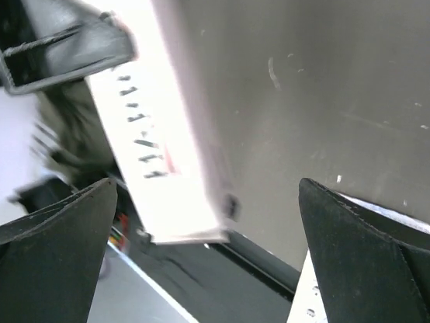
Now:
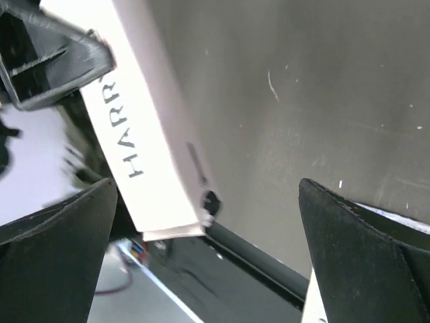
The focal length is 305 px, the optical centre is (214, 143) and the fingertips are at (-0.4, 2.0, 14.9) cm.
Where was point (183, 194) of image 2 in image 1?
[204, 199]
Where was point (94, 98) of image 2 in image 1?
[104, 88]
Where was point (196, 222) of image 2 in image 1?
[216, 227]
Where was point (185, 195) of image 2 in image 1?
[206, 200]
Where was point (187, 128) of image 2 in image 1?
[208, 127]
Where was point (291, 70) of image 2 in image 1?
[294, 58]
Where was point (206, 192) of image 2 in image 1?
[227, 196]
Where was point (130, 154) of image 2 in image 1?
[147, 154]
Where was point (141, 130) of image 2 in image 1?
[163, 129]
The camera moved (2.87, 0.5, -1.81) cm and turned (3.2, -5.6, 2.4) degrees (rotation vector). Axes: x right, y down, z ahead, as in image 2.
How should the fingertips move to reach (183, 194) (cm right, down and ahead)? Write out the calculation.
Same point in image 1: (204, 199)
Lens distortion: small
Without the rotation = (204, 199) rotated by (-3.2, 5.6, -2.4) degrees = (237, 217)
Shift in x = 237 - 183 = 54 px
Pixels from centre = 237 - 214 = 23 px
Depth = (focal length · move right - pixels from centre · move ahead) / shift = (305 · 2.87 - 23 · (-1.81)) / 54 = (875.35 - (-41.63)) / 54 = 916.98 / 54 = 17.0 cm
Right of the camera = (x - centre x) · depth / focal length = (183 - 214) · 17.0 / 305 = -1.7 cm
Down from the camera = (y - centre y) · depth / focal length = (194 - 143) · 17.0 / 305 = 2.8 cm
Offset = (right, down, depth) - fingertips = (-1.7, 2.8, 17.0) - (-0.4, 2.0, 14.9) = (-1.3, 0.8, 2.1) cm
Between the fingers? no
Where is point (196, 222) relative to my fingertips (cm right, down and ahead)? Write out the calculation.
Same point in image 1: (216, 227)
Lens distortion: small
Without the rotation = (216, 227) rotated by (-3.2, 5.6, -2.4) degrees = (250, 245)
Shift in x = 250 - 196 = 54 px
Pixels from centre = 250 - 214 = 36 px
Depth = (focal length · move right - pixels from centre · move ahead) / shift = (305 · 2.87 - 36 · (-1.81)) / 54 = (875.35 - (-65.16)) / 54 = 940.51 / 54 = 17.4 cm
Right of the camera = (x - centre x) · depth / focal length = (196 - 214) · 17.4 / 305 = -1.0 cm
Down from the camera = (y - centre y) · depth / focal length = (222 - 143) · 17.4 / 305 = 4.5 cm
Offset = (right, down, depth) - fingertips = (-1.0, 4.5, 17.4) - (-0.4, 2.0, 14.9) = (-0.6, 2.5, 2.5) cm
Between the fingers? no
